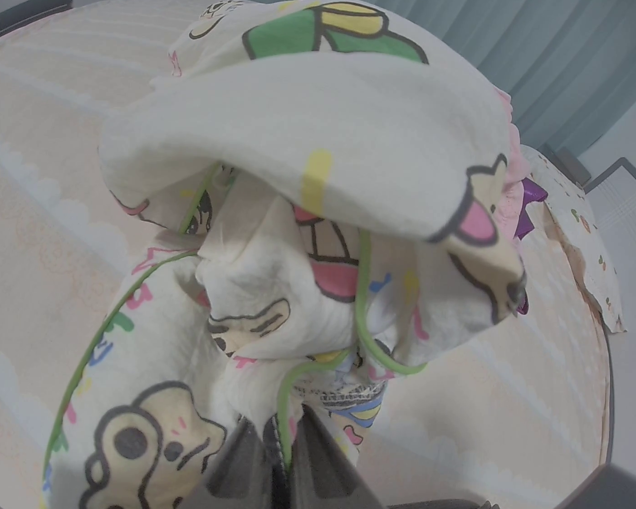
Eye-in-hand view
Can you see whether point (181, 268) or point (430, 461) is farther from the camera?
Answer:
Point (430, 461) is further away.
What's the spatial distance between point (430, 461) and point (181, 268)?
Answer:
About 14.2cm, straight-line.
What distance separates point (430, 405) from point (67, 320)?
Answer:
I'd say 17.2cm.
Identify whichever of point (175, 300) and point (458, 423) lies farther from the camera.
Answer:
Point (458, 423) is deeper.
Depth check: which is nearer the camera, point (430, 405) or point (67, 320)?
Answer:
That would be point (67, 320).
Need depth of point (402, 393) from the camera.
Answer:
Approximately 9.9cm.
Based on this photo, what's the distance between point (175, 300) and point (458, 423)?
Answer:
Close to 15.3cm.
